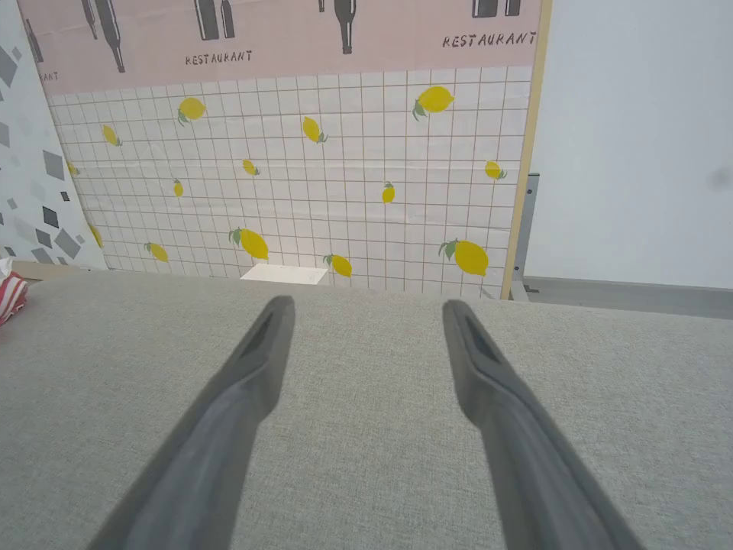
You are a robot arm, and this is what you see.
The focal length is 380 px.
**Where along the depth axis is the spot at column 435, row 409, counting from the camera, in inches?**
11.0

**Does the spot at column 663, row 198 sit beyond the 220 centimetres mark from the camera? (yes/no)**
no

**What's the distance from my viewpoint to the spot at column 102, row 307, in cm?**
43.8

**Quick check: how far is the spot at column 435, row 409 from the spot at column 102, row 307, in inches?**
15.9

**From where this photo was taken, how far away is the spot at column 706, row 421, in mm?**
263

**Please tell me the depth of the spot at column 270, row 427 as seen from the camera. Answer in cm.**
26.6

